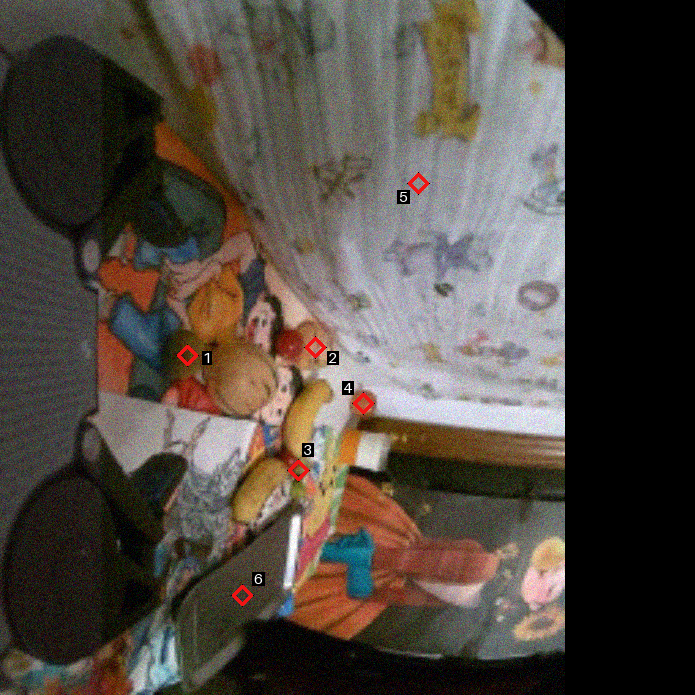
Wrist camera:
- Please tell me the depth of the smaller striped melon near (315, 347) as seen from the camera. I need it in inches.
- 13.5 inches
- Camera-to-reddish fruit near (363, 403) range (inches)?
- 26.7 inches
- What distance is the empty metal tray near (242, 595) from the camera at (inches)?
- 12.9 inches
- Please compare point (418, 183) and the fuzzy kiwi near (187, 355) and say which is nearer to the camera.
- point (418, 183)
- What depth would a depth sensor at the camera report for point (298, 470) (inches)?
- 16.6 inches
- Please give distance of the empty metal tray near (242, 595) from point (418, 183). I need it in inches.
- 18.0 inches
